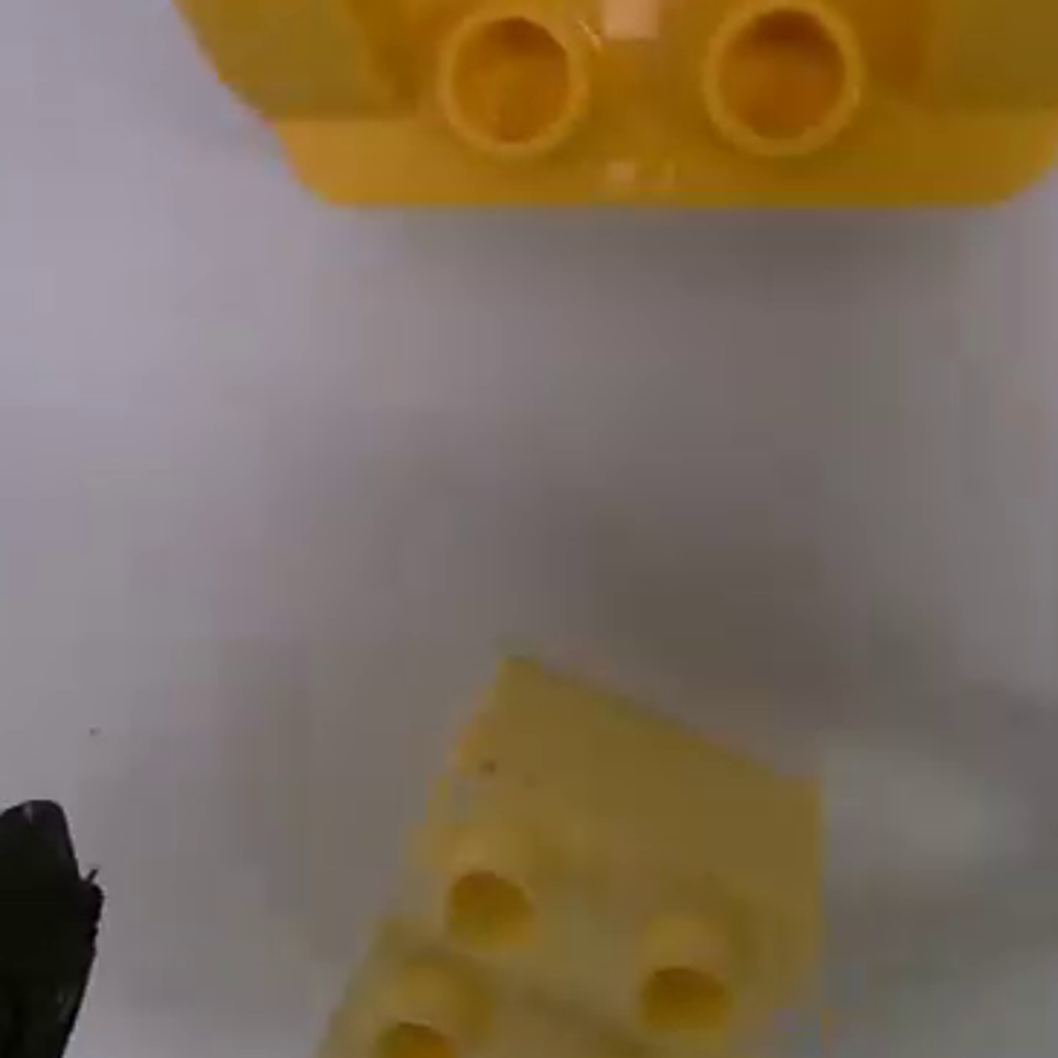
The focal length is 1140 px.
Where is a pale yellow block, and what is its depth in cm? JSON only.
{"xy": [598, 920], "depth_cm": 8.9}
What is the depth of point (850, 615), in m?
0.099
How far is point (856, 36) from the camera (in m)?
0.065
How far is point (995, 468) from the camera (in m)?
0.094
